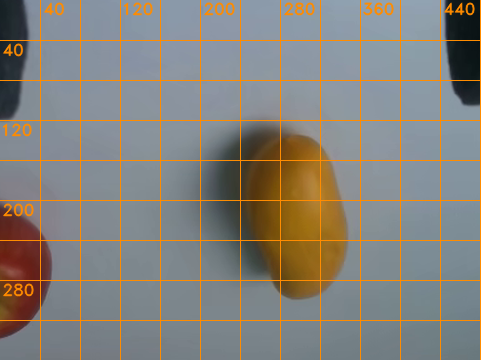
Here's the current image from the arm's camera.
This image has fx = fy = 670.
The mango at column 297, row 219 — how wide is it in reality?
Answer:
0.058 m.
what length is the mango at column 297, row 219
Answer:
0.111 m.
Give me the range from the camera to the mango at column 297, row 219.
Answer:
0.402 m.
